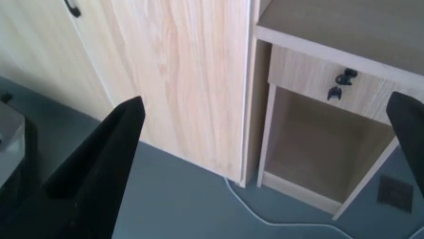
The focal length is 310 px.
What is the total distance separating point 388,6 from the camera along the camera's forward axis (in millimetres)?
546

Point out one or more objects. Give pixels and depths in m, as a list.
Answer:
- grey floor (207, 218): 1.031 m

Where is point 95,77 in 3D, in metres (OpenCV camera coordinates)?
(-0.316, -0.113, 0.898)

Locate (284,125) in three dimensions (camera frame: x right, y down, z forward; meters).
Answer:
(0.243, 0.022, 1.034)

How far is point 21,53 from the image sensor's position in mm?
1006

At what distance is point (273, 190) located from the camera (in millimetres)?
1068

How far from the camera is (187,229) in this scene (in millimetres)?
1014

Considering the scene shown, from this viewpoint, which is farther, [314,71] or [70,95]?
[70,95]

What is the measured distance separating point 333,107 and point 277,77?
55.7 cm

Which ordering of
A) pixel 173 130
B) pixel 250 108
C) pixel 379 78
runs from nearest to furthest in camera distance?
1. pixel 379 78
2. pixel 250 108
3. pixel 173 130

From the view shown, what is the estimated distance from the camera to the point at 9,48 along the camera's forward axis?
103.3 cm

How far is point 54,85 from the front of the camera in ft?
3.53

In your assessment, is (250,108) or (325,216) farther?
(325,216)

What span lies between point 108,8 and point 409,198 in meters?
1.07

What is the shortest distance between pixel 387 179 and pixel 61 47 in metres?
1.11

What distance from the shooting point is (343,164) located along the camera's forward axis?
96.5cm

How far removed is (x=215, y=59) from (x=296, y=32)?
0.567 ft

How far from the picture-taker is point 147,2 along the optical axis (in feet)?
1.95
